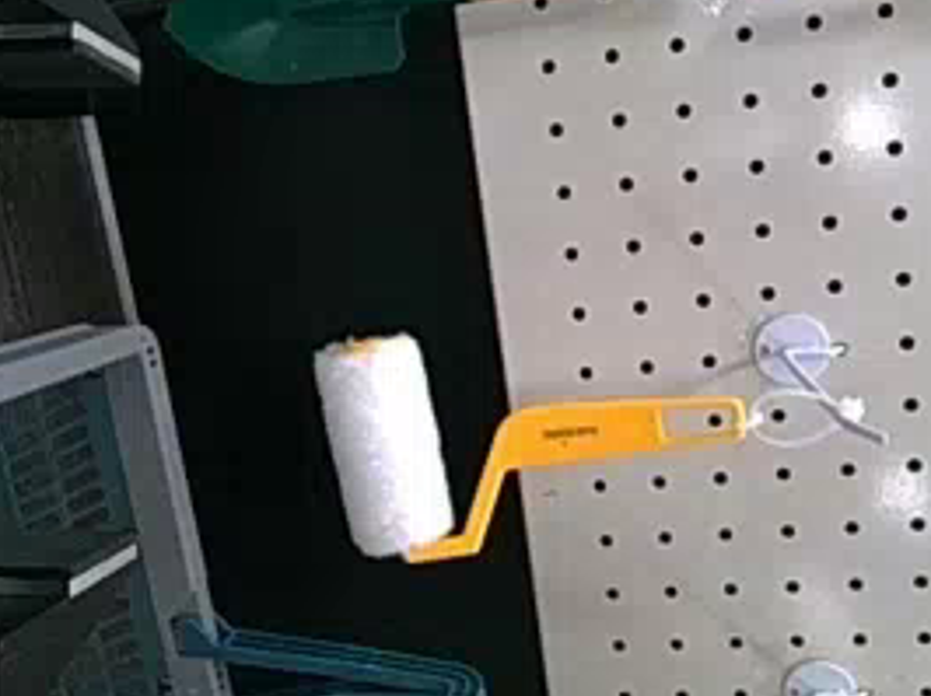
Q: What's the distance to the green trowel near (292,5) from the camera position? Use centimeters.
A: 30.2
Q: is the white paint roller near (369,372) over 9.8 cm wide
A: No
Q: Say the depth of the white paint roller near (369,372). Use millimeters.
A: 282
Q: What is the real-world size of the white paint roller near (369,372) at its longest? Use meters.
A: 0.080
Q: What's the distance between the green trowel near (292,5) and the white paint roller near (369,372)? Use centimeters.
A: 15.1
